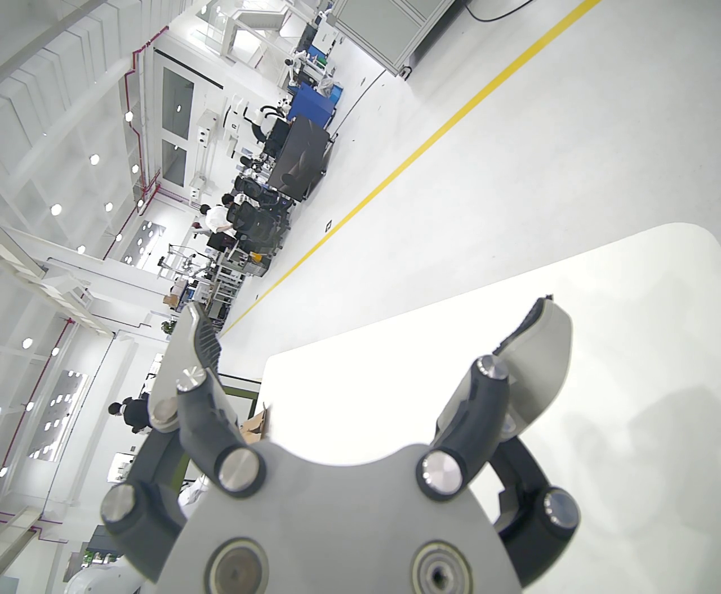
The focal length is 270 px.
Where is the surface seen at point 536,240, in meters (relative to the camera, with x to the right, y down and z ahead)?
(0.628, -0.138, 0.918)

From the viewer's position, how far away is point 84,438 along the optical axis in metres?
4.35

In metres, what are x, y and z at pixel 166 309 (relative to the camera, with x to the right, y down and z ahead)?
(-3.543, 0.546, 4.821)

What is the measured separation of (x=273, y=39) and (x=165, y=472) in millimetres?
6657

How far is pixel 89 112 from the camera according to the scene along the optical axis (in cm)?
408.2

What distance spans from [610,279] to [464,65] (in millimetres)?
2227

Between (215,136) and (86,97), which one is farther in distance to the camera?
(215,136)

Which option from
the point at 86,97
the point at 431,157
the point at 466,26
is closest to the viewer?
the point at 431,157

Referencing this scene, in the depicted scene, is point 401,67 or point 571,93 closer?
point 571,93

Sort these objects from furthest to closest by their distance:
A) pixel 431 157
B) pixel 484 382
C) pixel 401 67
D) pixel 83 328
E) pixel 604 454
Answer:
pixel 83 328 → pixel 401 67 → pixel 431 157 → pixel 604 454 → pixel 484 382

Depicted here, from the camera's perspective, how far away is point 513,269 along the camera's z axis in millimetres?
956

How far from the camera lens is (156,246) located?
19.040ft

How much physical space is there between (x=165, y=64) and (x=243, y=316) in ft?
16.86

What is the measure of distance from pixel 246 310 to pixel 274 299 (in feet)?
3.40

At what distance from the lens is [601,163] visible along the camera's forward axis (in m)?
0.81

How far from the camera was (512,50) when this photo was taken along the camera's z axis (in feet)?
4.54

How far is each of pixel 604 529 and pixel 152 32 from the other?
710.6cm

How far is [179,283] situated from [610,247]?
569.1 cm

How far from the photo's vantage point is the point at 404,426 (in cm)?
34.1

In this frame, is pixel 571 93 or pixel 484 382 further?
pixel 571 93

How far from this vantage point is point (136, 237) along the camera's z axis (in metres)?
5.70

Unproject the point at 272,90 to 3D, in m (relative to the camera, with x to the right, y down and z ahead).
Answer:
(-1.733, -3.860, 5.308)

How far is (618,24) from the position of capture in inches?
34.26
